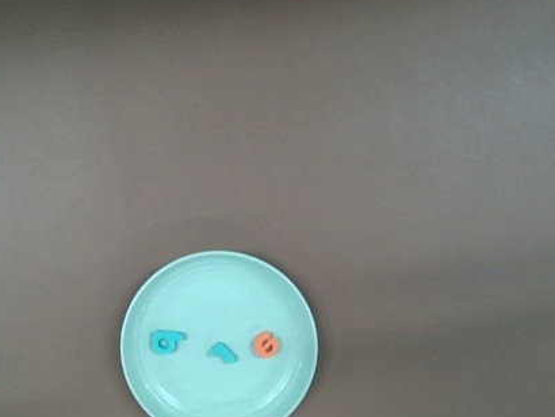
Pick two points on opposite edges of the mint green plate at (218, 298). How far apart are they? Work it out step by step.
Physical size ~ 20.0 cm
Edges: (121, 347), (317, 347)
Apparent size = 317 - 121 = 196 px
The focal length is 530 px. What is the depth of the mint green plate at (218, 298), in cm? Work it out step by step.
Distance = focal length * physical size / apparent size = 530 * 20.0 / 196 = 54.1 cm
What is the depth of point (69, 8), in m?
0.53
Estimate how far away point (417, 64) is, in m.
0.53
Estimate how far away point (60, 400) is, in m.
0.56
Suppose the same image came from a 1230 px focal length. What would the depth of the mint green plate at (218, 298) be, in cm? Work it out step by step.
Distance = focal length * physical size / apparent size = 1230 * 20.0 / 196 = 125.5 cm
